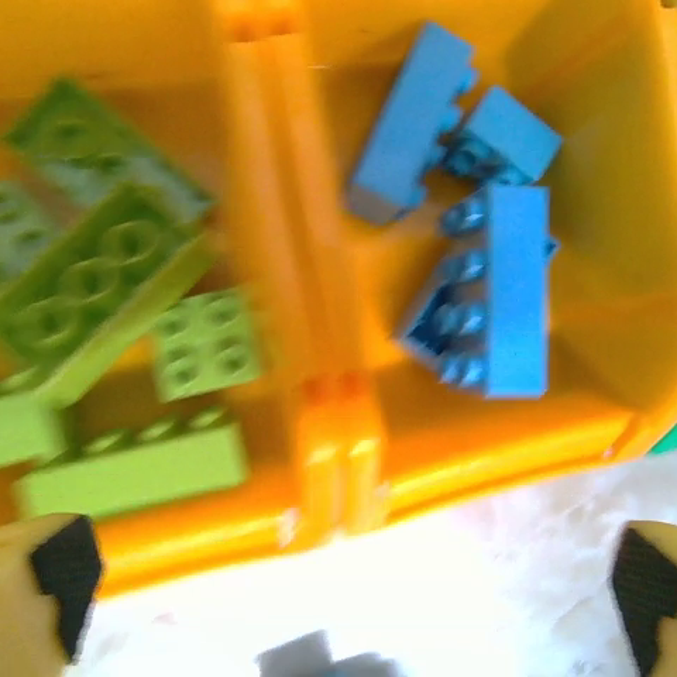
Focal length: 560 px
Horizontally in the camera view, the space between the lime green lego at pixel [71, 137] and the blue brick at pixel [494, 327] lies on which side of the lime green lego at pixel [71, 137], right or left?
Answer: Right
Which way do you tap the lime brick at pixel [206, 351], right or left in this view, to open the gap between it and the blue brick at pixel [494, 327]?
Answer: Left
If a sheet slid horizontally across the camera's lens and covered the lime green lego at pixel [71, 137] before the lime brick at pixel [206, 351], which side did it come in from, right or left?
Answer: Left
If the robot collected items in top-down order as shown in the photo, which of the blue lego at pixel [404, 151] or the blue brick at pixel [494, 327] would be collected later?
Answer: The blue brick
